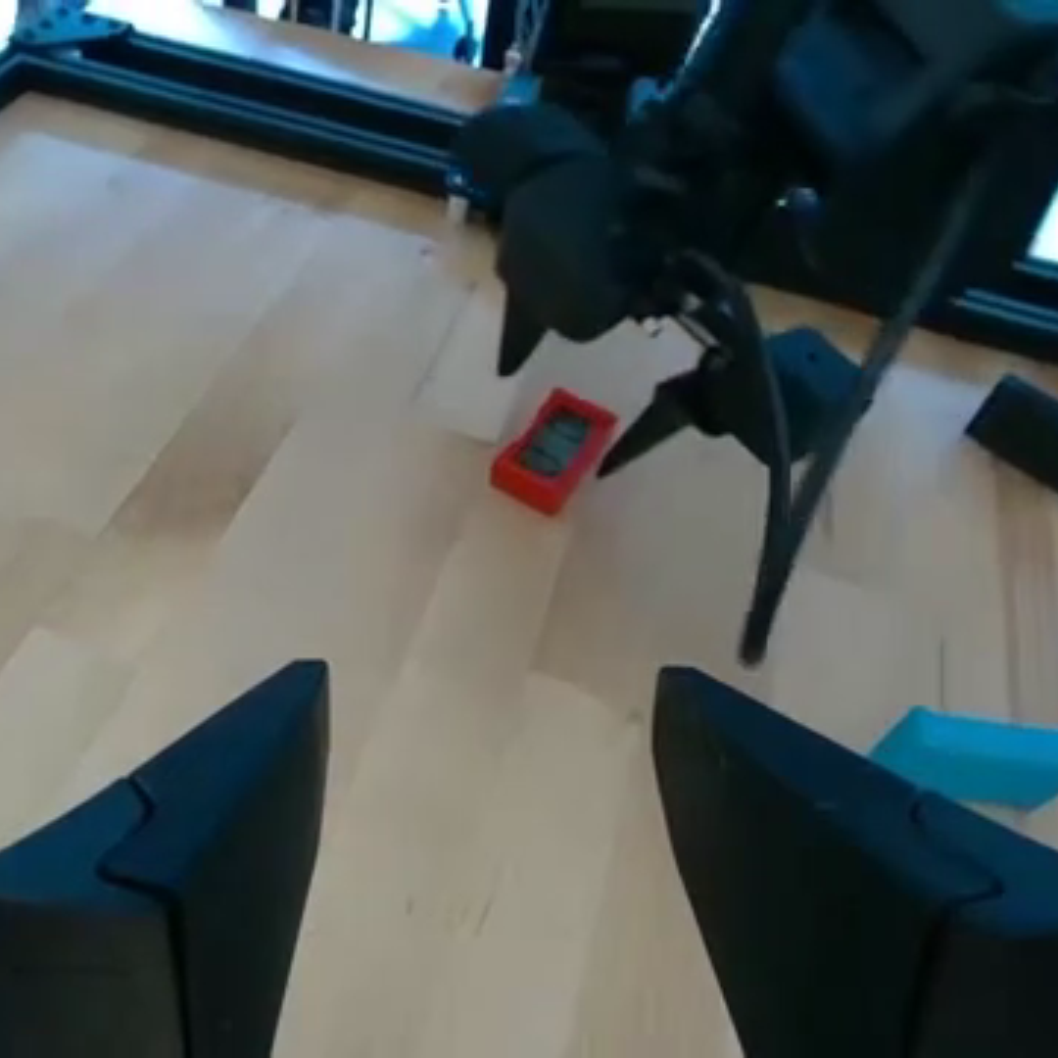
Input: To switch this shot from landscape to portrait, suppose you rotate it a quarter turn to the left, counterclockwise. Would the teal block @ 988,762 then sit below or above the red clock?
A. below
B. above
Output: B.
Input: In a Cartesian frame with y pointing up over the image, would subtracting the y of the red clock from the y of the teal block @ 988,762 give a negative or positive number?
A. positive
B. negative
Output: B.
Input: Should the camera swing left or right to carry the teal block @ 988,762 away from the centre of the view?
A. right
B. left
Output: B.
